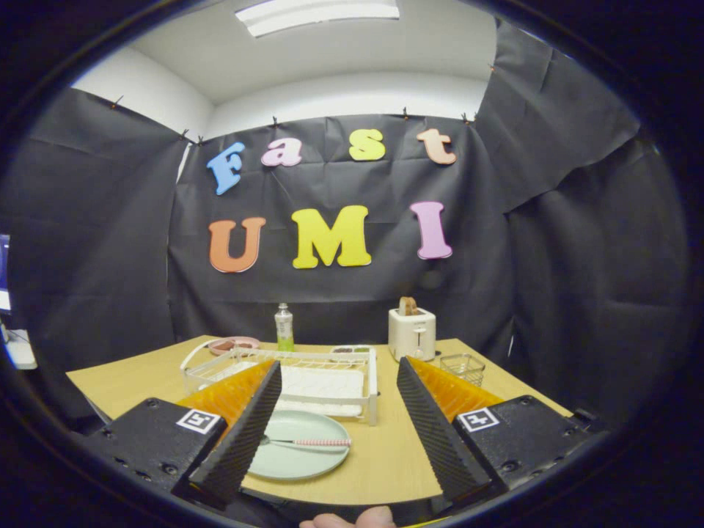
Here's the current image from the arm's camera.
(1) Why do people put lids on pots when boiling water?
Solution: A lid traps heat and steam, so the water boils faster.
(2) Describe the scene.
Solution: A two-jawed gripper reaches over a light wooden table with a pale green plate and fork, a white rack, a bottle, a toaster and a small wire basket. Black cloth hangs around the table, with colorful letters on it spelling "Fast UMI".
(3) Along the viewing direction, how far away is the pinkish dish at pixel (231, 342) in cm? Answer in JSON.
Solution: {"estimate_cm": 78.0}
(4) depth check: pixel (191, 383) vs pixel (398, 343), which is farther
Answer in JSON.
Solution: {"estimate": "pixel (398, 343)"}
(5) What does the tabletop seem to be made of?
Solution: Light-colored wood
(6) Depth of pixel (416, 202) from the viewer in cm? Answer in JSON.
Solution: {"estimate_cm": 105.0}
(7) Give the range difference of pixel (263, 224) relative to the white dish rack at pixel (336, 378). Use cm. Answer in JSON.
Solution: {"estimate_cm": 52.1}
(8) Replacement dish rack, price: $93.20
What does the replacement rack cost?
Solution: $93.20
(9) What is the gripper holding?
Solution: The gripper isn't holding anything; its jaws are open and empty.
